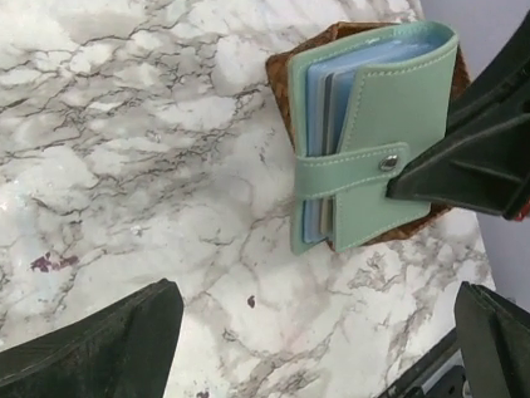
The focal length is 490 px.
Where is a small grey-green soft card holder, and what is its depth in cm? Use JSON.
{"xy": [367, 92], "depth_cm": 18.6}
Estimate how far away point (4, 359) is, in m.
0.086
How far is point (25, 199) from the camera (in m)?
0.273
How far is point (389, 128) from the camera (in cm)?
21.2
